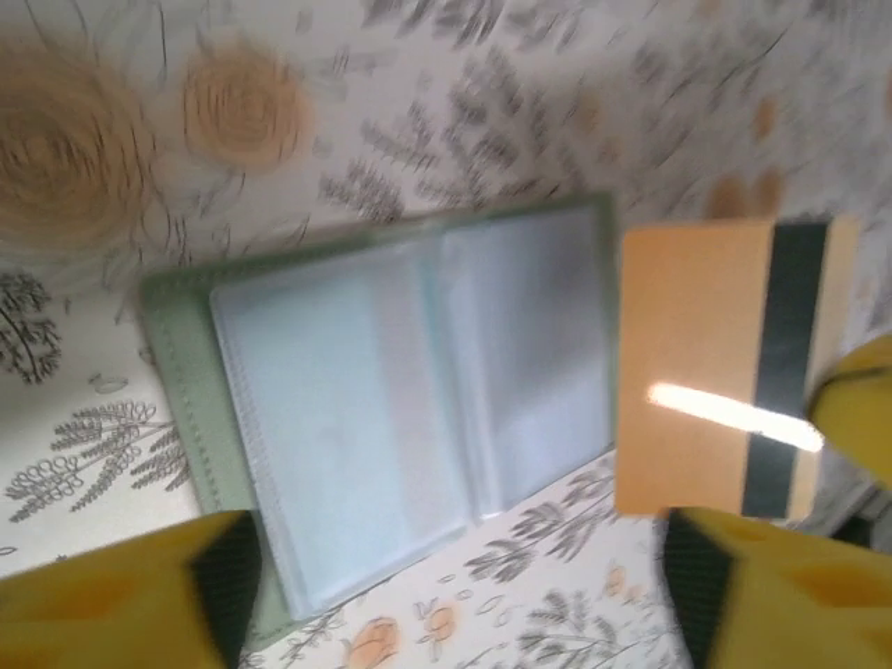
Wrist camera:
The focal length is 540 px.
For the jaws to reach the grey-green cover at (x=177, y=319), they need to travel seven centimetres to the left, two centimetres up and four centimetres forward.
